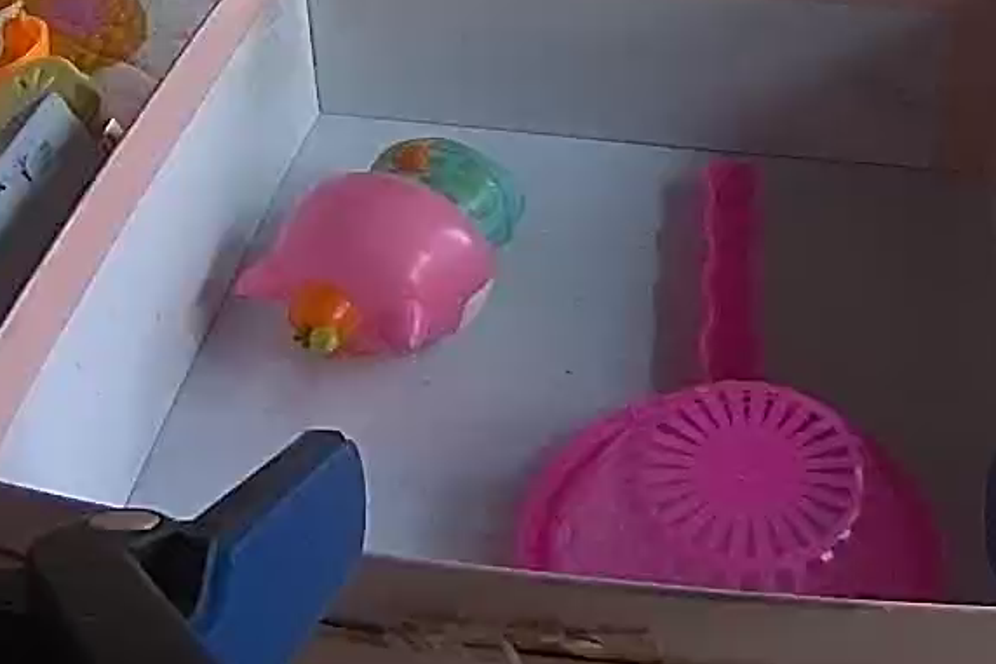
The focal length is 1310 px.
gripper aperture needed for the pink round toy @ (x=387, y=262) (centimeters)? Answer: around 4.6 cm
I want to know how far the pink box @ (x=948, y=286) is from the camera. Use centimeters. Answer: around 32.1 cm
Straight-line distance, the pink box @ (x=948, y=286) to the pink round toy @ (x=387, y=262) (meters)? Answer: around 0.139 m
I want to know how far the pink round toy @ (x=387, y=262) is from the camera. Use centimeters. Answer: around 27.4 cm
